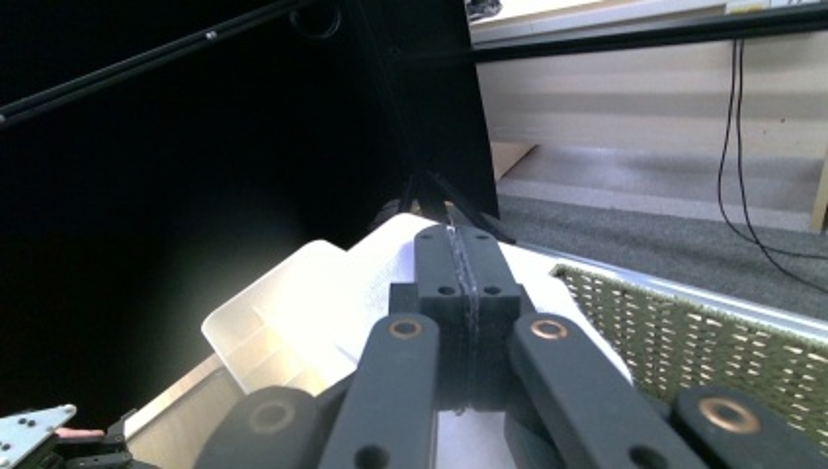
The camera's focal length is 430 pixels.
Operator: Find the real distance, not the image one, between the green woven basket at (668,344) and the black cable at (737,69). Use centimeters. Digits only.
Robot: 115.0
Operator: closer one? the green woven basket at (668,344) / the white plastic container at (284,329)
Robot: green woven basket
